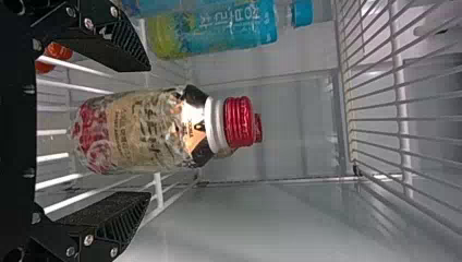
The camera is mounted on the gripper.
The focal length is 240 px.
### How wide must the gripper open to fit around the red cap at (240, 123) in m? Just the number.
0.020

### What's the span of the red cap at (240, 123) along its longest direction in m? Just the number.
0.036

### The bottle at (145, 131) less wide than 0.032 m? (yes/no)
No.

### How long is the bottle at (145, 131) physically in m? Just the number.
0.132

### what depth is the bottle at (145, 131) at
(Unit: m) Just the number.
0.158

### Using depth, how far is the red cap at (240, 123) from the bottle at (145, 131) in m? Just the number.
0.065

